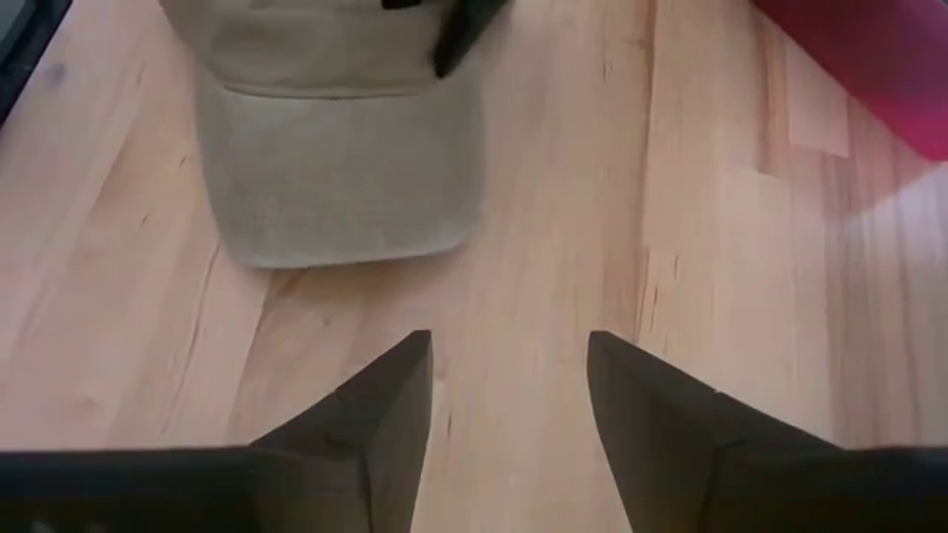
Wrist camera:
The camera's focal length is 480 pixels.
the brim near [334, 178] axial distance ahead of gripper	115 millimetres
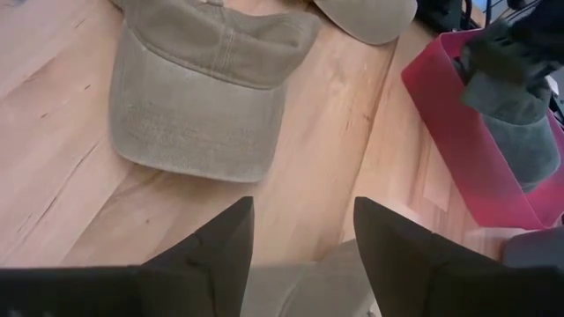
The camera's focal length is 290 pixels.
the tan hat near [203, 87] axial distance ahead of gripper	115 millimetres
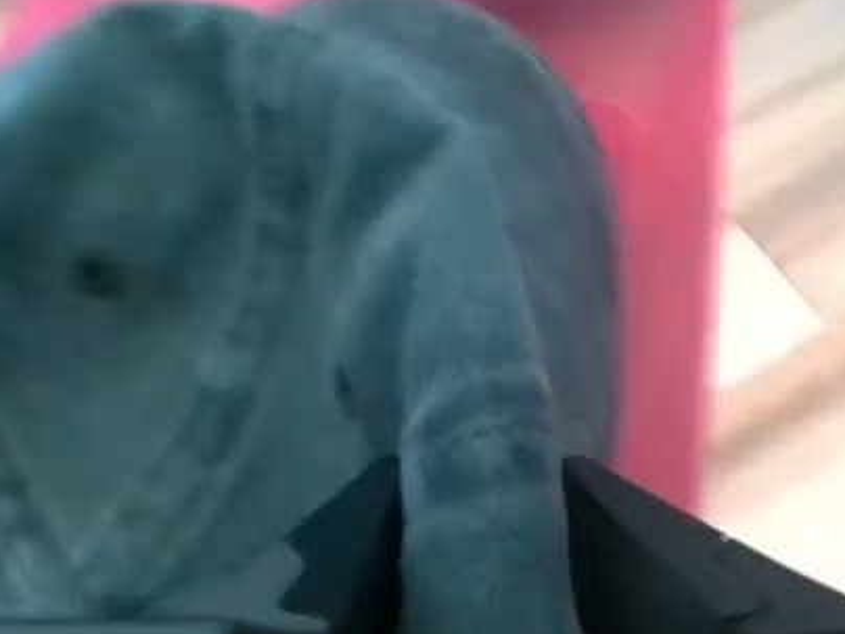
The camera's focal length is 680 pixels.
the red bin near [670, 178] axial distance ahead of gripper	135 millimetres
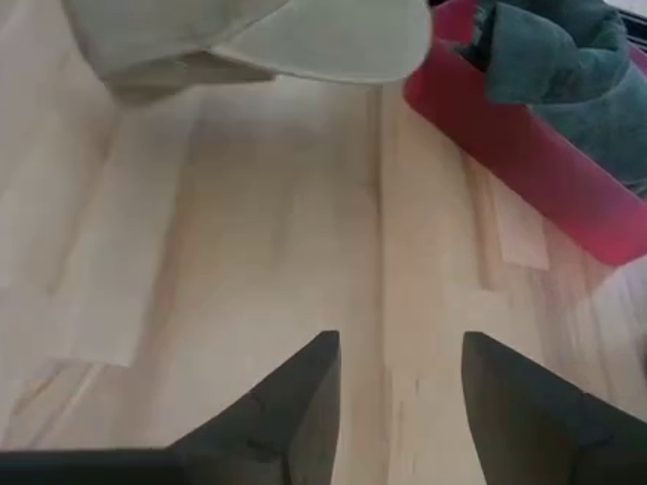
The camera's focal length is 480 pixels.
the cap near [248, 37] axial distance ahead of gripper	144 millimetres
